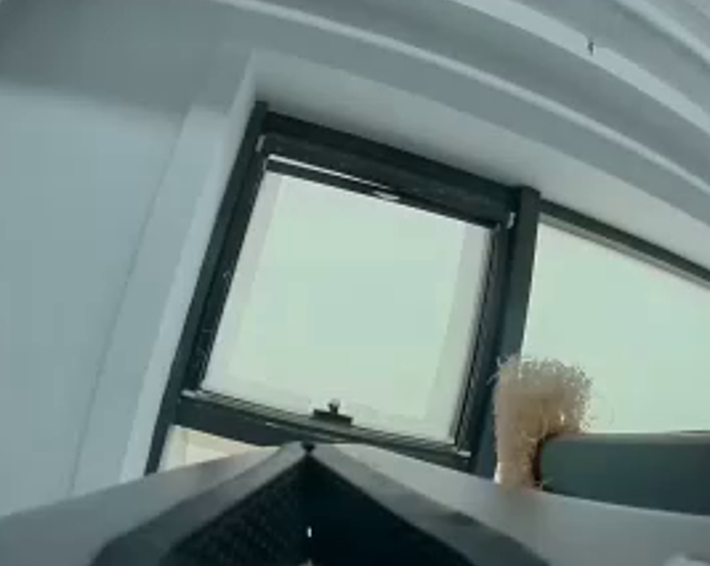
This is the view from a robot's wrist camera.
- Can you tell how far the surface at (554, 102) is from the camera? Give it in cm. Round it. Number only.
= 106
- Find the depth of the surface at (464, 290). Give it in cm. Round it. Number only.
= 131
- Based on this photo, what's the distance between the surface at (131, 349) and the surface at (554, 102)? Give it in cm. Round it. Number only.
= 127
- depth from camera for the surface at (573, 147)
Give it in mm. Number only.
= 1061
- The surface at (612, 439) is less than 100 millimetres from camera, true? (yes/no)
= No.
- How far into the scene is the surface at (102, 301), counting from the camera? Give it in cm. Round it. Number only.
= 73
